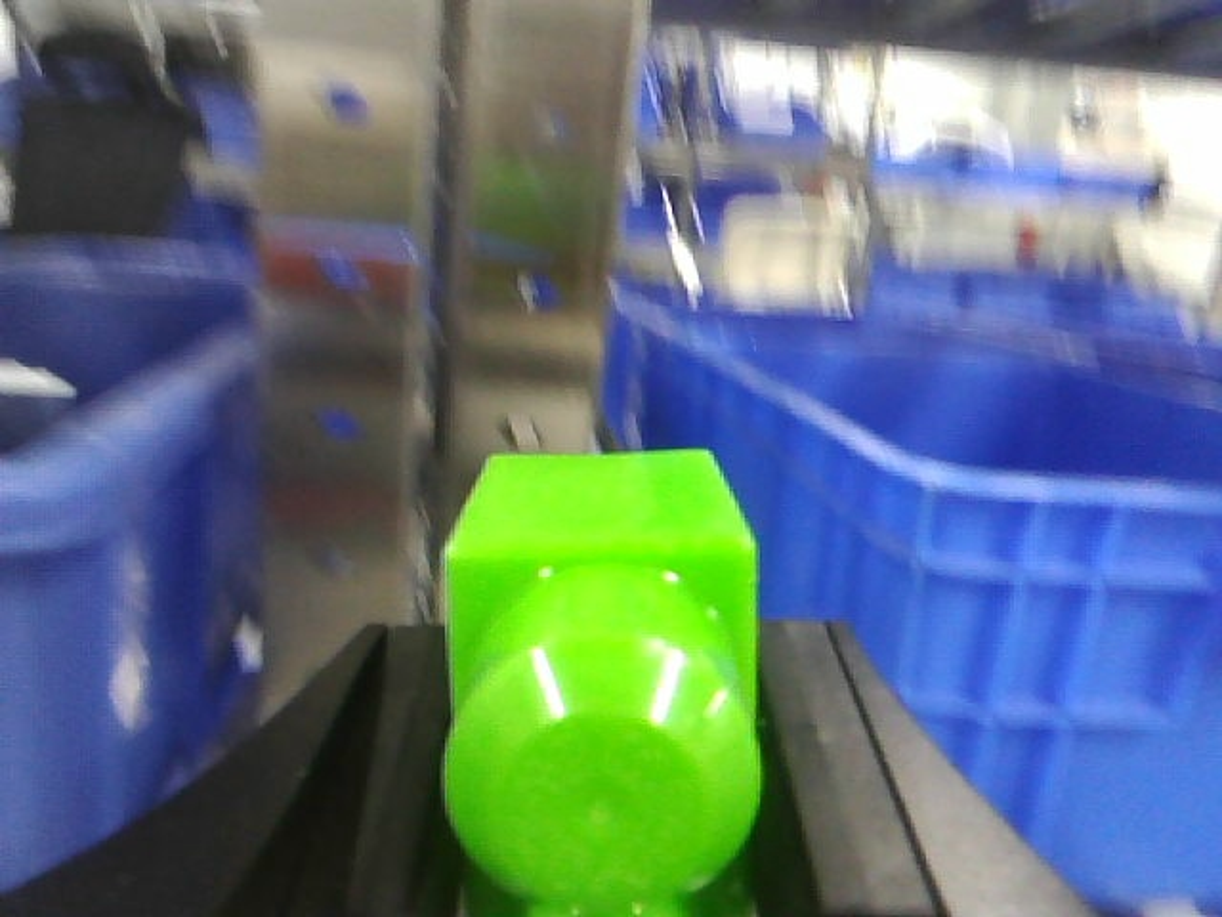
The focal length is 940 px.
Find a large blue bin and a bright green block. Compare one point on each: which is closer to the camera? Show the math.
Large blue bin: at (1007, 514), depth ≈ 28.9 cm
Bright green block: at (604, 753), depth ≈ 7.7 cm
Depths: 7.7 < 28.9
Closer to the camera: bright green block
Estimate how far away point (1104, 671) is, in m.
0.310
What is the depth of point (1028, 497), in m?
0.286
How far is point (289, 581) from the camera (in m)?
0.296
